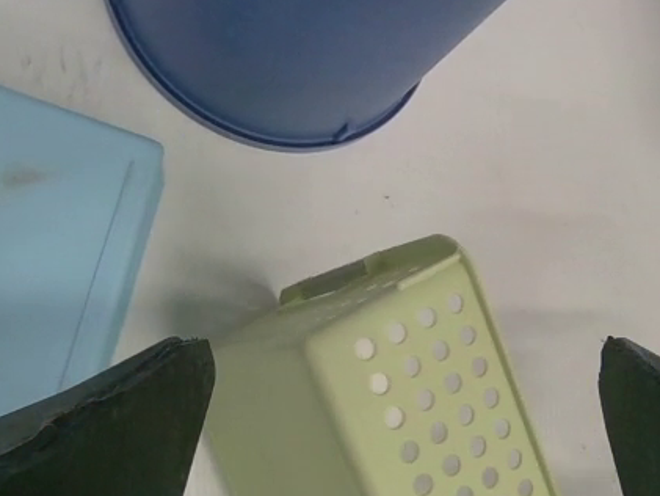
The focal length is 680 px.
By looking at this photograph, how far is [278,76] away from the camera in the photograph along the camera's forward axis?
0.40m

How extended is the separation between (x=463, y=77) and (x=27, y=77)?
12.36 inches

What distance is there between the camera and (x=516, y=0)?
0.59 metres

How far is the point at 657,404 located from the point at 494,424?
6.94 inches

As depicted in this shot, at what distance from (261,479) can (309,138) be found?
0.23 m

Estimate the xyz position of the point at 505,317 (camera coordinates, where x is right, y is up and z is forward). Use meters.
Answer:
(0.140, -0.057, 0.528)

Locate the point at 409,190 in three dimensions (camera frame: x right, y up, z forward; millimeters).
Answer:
(62, 41, 517)

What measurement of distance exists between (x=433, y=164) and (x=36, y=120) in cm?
28.2

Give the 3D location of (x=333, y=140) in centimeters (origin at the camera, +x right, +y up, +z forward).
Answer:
(0.4, 7.4, 49.0)

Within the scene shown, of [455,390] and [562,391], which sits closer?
[455,390]

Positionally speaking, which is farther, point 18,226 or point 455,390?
point 18,226

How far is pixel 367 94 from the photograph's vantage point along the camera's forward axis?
421mm

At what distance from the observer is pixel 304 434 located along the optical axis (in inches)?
11.21

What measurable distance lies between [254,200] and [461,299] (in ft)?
0.75

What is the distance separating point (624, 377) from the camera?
0.12 metres

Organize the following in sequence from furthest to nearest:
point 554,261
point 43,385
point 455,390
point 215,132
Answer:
point 554,261 → point 215,132 → point 43,385 → point 455,390

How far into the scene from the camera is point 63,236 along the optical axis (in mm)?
354

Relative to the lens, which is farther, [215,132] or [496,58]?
[496,58]

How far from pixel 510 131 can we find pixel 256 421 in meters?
0.34

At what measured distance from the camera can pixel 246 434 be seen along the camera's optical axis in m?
0.36

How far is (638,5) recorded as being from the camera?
643 mm

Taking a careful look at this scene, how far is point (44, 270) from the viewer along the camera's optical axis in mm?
349

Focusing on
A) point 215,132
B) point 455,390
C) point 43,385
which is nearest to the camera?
point 455,390
